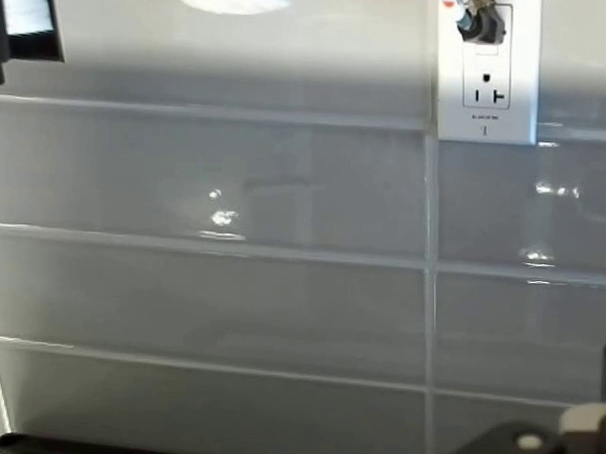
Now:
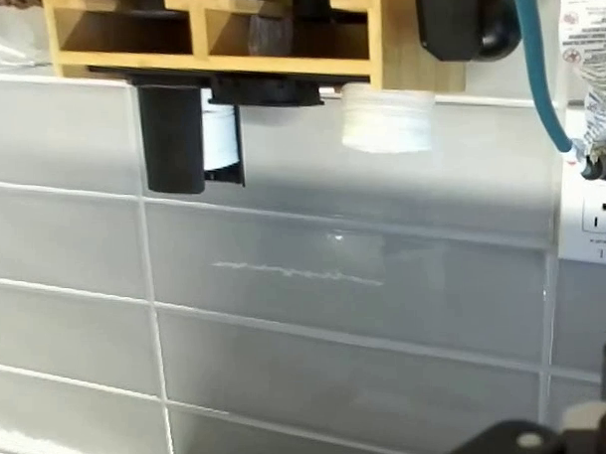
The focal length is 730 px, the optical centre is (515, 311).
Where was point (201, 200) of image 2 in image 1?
[13, 92]
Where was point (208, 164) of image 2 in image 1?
[12, 27]
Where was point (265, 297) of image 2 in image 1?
[102, 205]
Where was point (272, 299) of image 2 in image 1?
[111, 207]
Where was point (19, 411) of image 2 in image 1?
out of view
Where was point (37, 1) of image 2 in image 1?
out of view
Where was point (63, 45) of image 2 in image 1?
out of view
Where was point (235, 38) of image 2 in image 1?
out of view
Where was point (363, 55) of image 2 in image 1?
out of view
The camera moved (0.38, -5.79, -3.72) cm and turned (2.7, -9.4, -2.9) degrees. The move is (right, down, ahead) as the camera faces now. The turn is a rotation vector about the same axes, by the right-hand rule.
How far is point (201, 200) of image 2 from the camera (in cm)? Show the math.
In image 1: (13, 92)
Lens distortion: small
With the camera's turn undone = (13, 92) rotated by (-2.7, 9.4, 2.9) degrees = (187, 127)
Parallax in y = 127 - 200 = -73 px
Pixels from centre = 127 - 311 = -184 px
Depth = (focal length · move down - pixels from centre · move ahead) / parallax = (730 · (-5.79) - (-184) · (-3.72)) / (-73) = (-4226.7 - 684.48) / (-73) = -4911.18 / (-73) = 67.3 cm
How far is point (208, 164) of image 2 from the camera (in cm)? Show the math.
In image 1: (12, 27)
Lens distortion: small
With the camera's turn undone = (12, 27) rotated by (-2.7, 9.4, 2.9) degrees = (190, 69)
Parallax in y = 69 - 164 = -95 px
Pixels from centre = 69 - 311 = -242 px
Depth = (focal length · move down - pixels from centre · move ahead) / parallax = (730 · (-5.79) - (-242) · (-3.72)) / (-95) = (-4226.7 - 900.24) / (-95) = -5126.94 / (-95) = 54.0 cm
